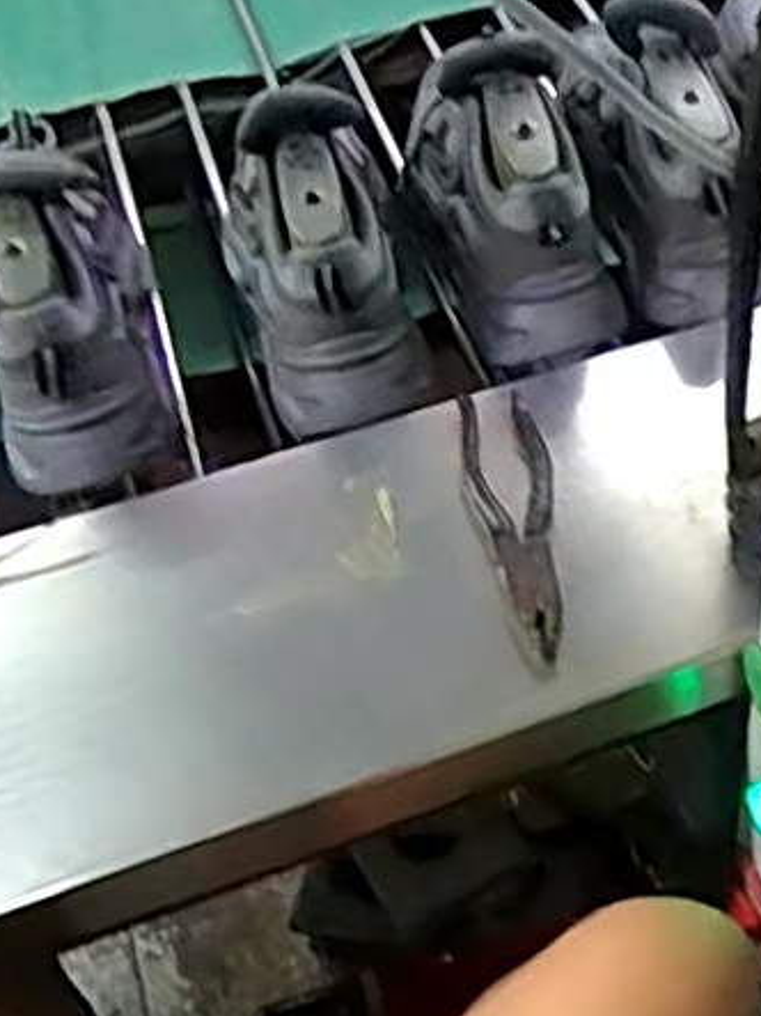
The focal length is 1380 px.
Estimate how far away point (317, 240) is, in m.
0.84
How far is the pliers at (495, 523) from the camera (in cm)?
79.5
